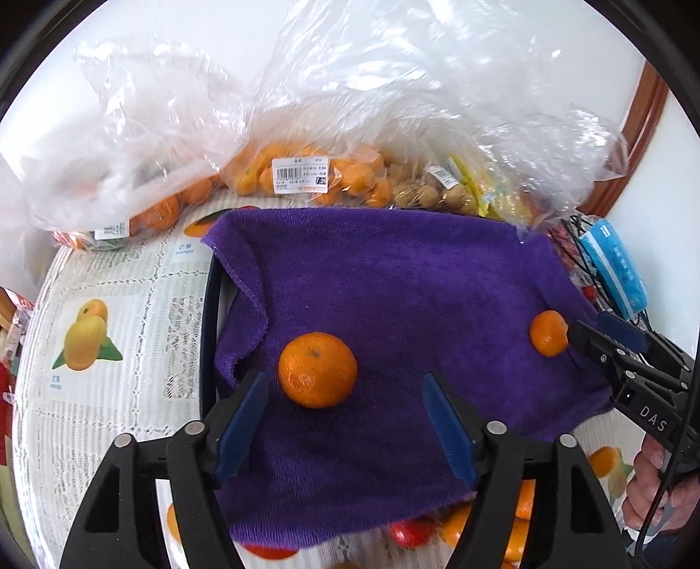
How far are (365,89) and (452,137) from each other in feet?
0.52

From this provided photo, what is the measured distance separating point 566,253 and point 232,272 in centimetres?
36.5

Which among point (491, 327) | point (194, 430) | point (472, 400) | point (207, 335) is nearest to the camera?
point (194, 430)

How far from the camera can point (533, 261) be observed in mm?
245

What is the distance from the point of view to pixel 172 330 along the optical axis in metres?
0.16

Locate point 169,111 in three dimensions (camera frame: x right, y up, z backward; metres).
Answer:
(-0.106, 0.115, -0.103)

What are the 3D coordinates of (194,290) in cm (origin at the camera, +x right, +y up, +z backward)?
(-11.3, 1.0, -17.9)

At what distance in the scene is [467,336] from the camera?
0.19 meters

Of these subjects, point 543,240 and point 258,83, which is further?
point 543,240

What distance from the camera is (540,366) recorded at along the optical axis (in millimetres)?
189

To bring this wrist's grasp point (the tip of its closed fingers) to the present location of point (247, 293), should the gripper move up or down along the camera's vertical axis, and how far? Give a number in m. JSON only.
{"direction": "up", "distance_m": 0.042}

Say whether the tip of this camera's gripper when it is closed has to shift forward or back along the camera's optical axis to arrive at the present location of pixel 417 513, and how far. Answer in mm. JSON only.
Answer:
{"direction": "back", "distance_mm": 33}

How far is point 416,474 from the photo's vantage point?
134 millimetres

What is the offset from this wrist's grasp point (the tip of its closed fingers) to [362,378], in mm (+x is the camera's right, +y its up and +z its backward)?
(11, -12, -33)

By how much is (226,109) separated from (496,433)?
196mm

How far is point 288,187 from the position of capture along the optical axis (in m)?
0.24

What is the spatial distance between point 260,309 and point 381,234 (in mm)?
119

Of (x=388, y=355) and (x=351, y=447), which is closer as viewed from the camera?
(x=351, y=447)

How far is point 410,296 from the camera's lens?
8.09 inches

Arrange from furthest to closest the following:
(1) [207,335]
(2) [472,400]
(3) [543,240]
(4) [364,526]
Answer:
(3) [543,240]
(2) [472,400]
(1) [207,335]
(4) [364,526]

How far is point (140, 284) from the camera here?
174 millimetres

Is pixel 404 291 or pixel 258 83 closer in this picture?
pixel 258 83

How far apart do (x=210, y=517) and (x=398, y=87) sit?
0.15 metres

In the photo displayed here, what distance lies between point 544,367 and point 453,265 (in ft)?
0.42

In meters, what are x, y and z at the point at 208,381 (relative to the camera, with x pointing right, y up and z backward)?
(-0.071, -0.039, -0.121)

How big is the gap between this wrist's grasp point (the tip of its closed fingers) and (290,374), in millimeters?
28

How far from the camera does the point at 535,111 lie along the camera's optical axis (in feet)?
0.34
